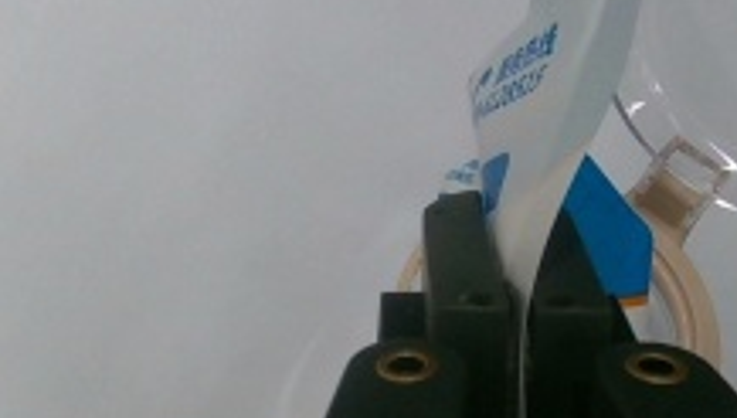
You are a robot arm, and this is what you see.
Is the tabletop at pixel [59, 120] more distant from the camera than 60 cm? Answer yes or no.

No.

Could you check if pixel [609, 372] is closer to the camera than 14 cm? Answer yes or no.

Yes.

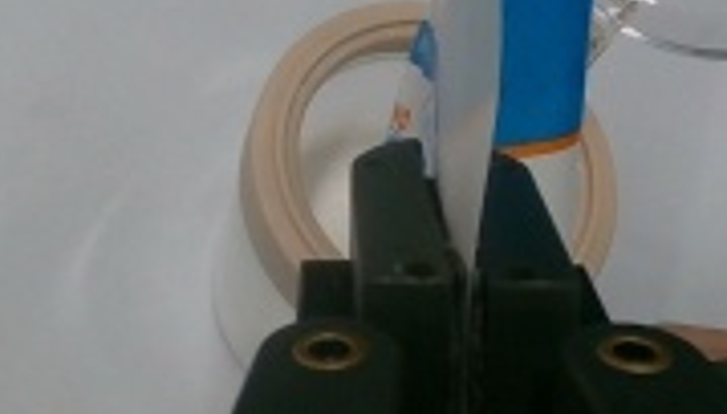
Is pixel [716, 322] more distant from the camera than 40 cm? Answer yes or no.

No.

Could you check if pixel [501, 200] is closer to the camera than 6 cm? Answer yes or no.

No.

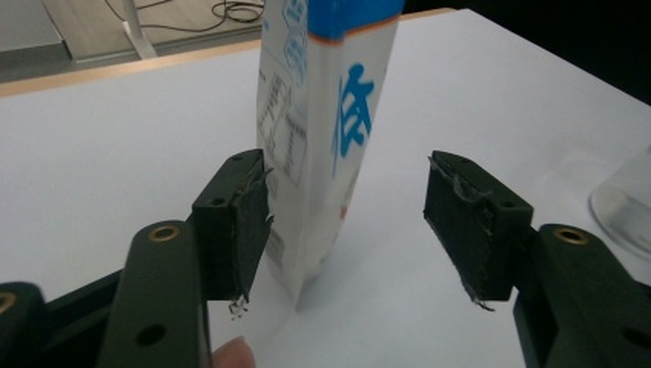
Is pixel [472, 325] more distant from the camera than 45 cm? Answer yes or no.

No.

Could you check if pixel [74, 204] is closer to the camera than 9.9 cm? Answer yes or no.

No.

